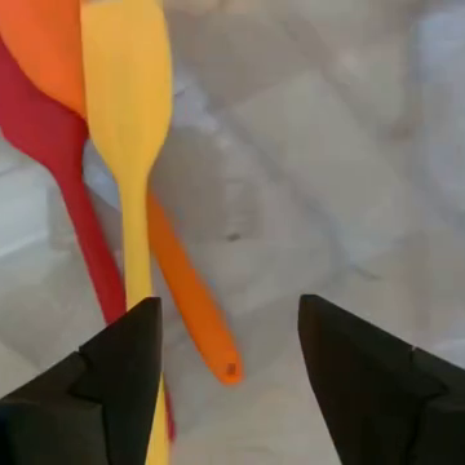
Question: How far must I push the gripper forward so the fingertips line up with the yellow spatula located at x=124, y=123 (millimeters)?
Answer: 56 millimeters

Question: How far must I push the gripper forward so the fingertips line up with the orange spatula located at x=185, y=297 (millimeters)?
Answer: 72 millimeters

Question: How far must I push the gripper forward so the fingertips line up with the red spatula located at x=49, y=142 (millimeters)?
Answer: 78 millimeters

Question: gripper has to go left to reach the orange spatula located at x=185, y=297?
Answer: yes

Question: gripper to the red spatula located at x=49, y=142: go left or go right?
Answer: left

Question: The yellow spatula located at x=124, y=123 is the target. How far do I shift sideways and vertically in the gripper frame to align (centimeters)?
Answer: 3.3 centimeters to the left, then 4.3 centimeters up

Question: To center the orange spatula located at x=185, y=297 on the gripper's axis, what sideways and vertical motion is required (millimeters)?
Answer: 12 millimeters to the left, then 35 millimeters down

